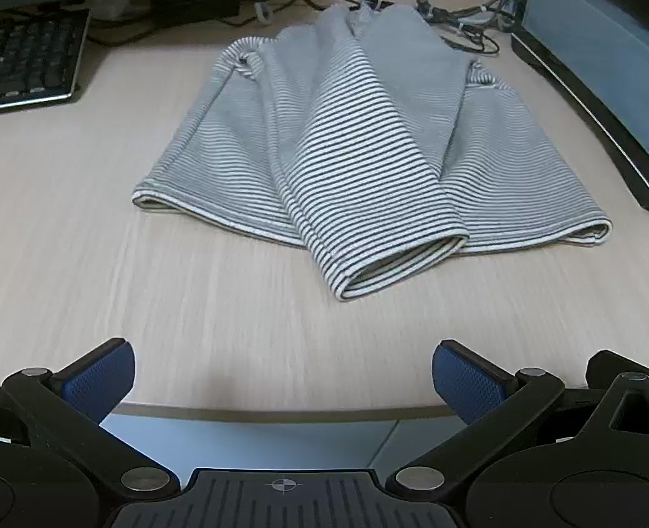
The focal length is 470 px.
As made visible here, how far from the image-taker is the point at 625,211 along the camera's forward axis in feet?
1.08

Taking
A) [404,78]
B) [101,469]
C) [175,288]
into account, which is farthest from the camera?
[404,78]

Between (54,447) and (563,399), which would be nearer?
(54,447)

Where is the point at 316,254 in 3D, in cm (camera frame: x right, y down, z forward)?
(-0.4, -0.5, 25.0)

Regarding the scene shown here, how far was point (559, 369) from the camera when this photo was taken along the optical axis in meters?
0.23

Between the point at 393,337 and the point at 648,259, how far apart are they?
222mm

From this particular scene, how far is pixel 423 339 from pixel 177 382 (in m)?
0.12

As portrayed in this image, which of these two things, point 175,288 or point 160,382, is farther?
point 175,288

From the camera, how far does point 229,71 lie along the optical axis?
0.40 metres

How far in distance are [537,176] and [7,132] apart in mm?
450

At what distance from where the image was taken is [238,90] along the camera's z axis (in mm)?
381

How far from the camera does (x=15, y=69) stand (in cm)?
35.9

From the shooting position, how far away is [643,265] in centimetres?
28.8

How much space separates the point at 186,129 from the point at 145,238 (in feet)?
0.34

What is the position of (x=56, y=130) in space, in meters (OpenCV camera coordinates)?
(-0.231, -0.113, 0.342)

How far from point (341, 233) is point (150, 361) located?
0.12 m

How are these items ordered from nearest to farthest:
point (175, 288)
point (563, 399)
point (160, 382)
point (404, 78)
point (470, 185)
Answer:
point (563, 399)
point (160, 382)
point (175, 288)
point (470, 185)
point (404, 78)

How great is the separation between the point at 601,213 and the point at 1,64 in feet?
1.83

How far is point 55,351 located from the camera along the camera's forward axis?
0.21 metres

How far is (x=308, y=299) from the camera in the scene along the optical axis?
0.814 ft

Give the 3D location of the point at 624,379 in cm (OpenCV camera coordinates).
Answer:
(6.7, 2.6, 8.6)

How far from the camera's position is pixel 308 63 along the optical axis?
0.37 meters

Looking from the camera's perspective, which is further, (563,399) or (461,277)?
(461,277)
